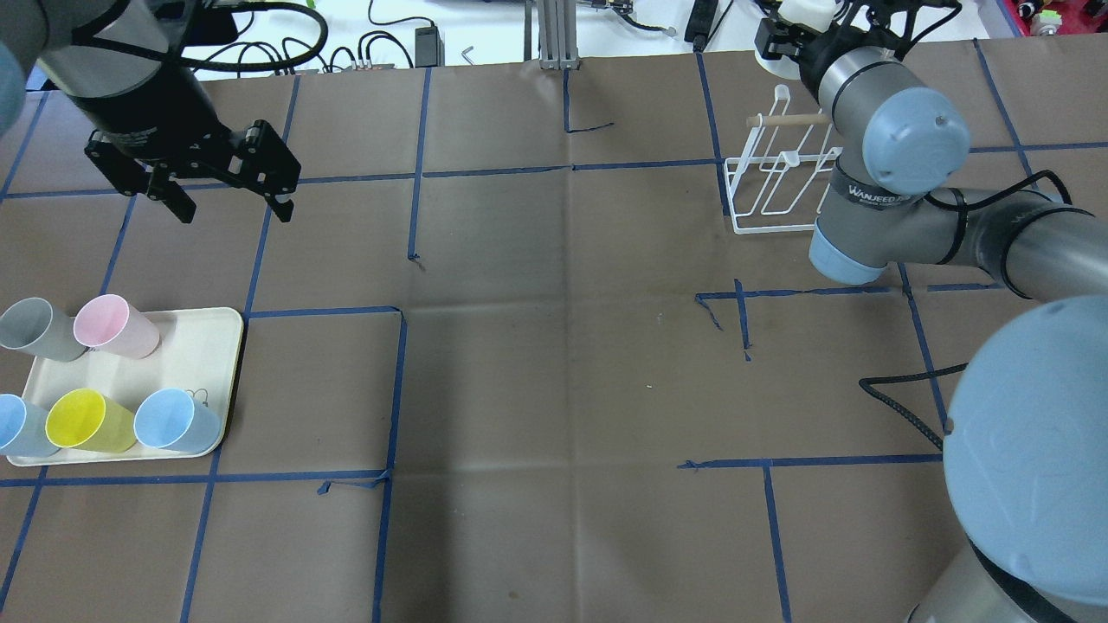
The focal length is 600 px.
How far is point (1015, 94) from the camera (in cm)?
99.3
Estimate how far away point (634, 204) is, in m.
0.945
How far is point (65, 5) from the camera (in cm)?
33.6
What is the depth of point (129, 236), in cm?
98.2
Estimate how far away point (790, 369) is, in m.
0.827
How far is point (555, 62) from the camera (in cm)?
104.9
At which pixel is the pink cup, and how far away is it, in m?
(102, 322), 0.860 m
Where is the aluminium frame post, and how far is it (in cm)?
(557, 19), 97.5 cm
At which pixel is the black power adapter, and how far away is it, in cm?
(429, 50), 119.3 cm
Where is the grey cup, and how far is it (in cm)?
(30, 325), 86.1 cm
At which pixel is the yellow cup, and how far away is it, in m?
(81, 418), 0.806 m
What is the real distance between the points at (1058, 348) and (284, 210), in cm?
54.5
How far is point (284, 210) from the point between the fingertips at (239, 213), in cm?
5.1
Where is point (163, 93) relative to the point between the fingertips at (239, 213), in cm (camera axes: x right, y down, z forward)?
2.8, -5.6, -15.1
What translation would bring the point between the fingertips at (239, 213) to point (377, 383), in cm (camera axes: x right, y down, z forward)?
4.1, 19.2, 29.1
